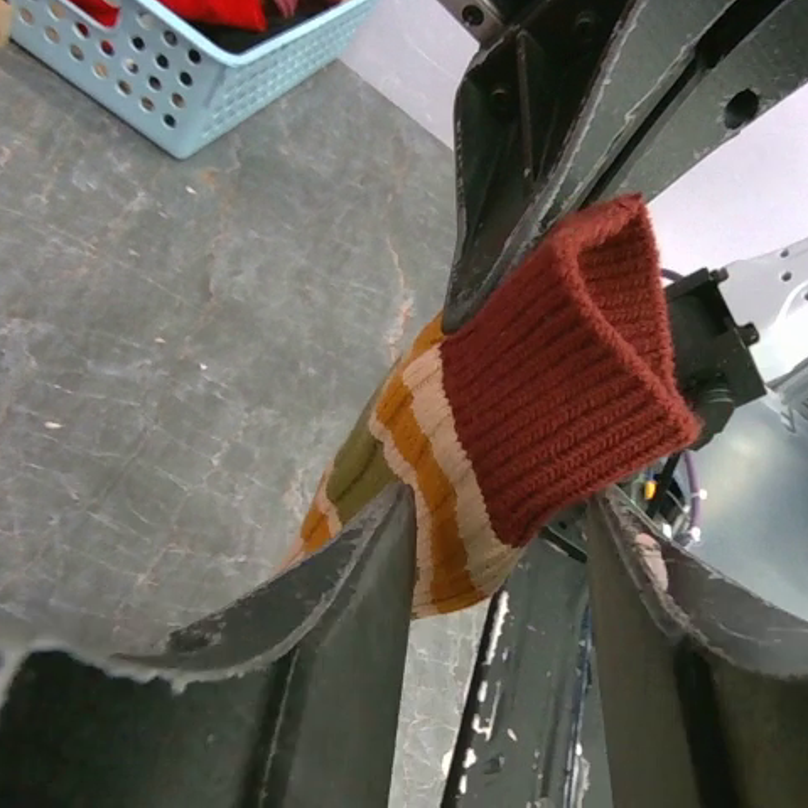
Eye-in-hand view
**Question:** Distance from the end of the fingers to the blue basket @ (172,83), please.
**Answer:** about 14.9 inches

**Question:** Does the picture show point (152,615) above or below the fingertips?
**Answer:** below

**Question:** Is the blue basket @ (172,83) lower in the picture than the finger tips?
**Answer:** no

